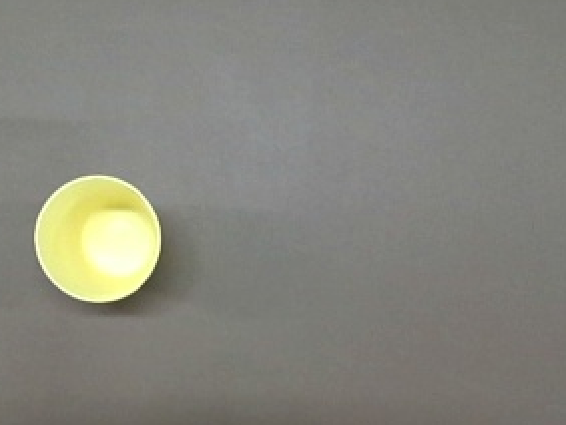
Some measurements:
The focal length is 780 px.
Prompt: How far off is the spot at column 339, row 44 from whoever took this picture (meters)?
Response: 0.561

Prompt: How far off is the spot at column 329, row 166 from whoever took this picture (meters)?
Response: 0.557

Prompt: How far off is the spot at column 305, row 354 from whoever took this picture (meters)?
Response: 0.551

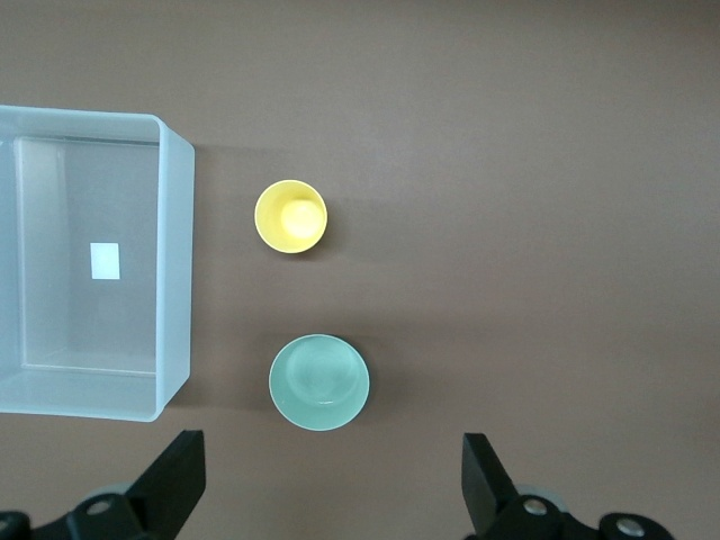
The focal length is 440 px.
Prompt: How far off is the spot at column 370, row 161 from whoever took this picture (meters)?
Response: 0.535

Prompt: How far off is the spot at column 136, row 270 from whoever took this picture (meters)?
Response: 0.552

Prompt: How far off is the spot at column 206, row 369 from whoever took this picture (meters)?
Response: 0.569

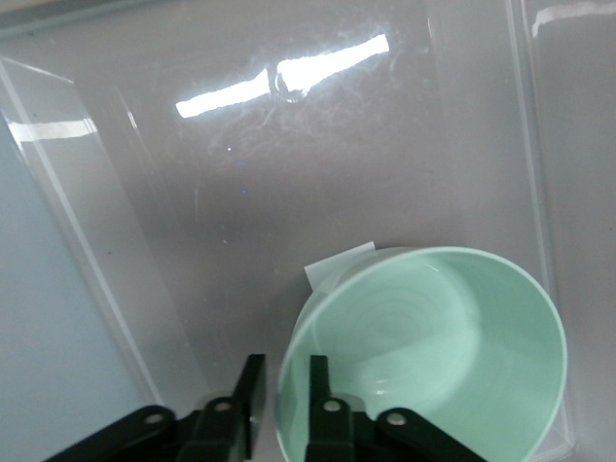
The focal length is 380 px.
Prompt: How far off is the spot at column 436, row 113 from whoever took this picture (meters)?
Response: 0.171

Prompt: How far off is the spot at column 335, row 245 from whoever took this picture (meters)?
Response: 0.178

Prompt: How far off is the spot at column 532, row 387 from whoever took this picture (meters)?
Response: 0.162

